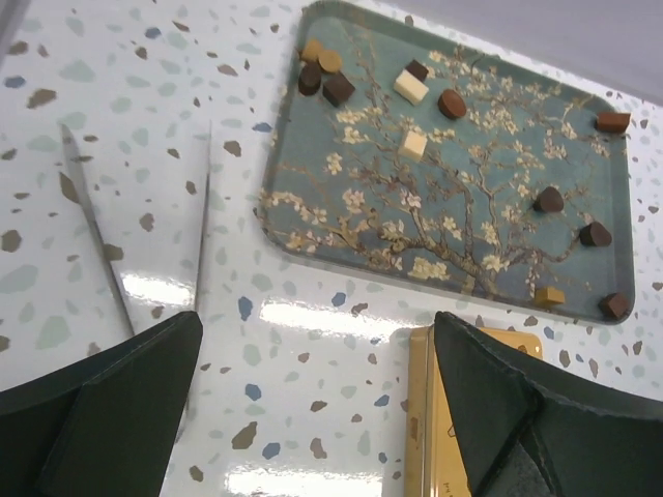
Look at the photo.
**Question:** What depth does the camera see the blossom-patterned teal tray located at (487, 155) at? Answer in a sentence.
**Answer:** It's 47.4 cm away.

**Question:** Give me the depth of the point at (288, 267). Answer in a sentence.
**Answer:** The depth is 38.6 cm.

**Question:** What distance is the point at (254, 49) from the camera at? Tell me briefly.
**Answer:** About 43.2 cm from the camera.

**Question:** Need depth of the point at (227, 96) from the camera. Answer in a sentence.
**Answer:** The depth is 41.0 cm.

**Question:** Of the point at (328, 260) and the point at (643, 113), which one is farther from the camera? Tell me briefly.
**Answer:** Probably the point at (643, 113).

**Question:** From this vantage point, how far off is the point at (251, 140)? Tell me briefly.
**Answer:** 40.6 cm from the camera.

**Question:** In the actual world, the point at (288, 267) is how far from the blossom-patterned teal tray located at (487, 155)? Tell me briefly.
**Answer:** Approximately 27.2 cm.

